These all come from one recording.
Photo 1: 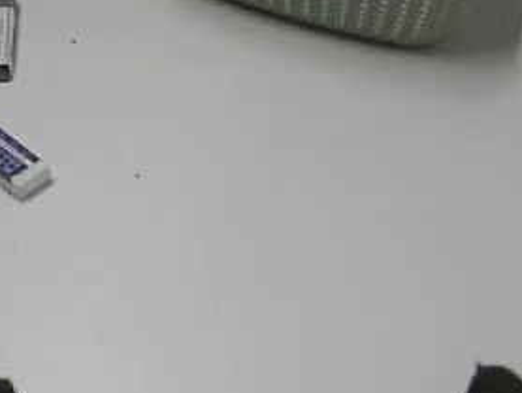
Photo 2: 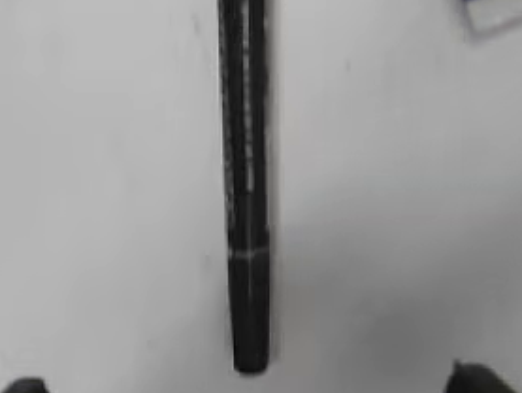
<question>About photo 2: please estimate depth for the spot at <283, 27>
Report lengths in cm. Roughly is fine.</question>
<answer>18 centimeters</answer>
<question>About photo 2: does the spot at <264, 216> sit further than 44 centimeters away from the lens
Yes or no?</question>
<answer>no</answer>
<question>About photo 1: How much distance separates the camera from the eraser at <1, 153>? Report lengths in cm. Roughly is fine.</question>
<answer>43 centimeters</answer>
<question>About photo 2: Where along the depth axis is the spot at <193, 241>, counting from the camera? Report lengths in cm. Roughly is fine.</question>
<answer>20 centimeters</answer>
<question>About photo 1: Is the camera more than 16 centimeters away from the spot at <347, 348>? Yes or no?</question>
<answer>yes</answer>
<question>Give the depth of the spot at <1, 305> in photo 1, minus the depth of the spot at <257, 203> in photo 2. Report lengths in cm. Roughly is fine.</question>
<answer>20 centimeters</answer>
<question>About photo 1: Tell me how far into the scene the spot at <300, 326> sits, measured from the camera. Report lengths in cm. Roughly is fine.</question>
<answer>39 centimeters</answer>
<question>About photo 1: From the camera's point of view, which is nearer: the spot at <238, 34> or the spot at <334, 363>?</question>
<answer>the spot at <334, 363></answer>
